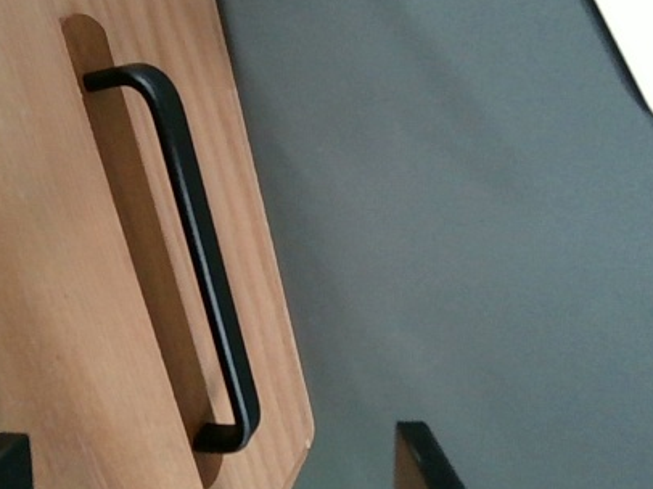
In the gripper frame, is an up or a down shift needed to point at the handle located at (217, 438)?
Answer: down
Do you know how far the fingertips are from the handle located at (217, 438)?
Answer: 126 mm
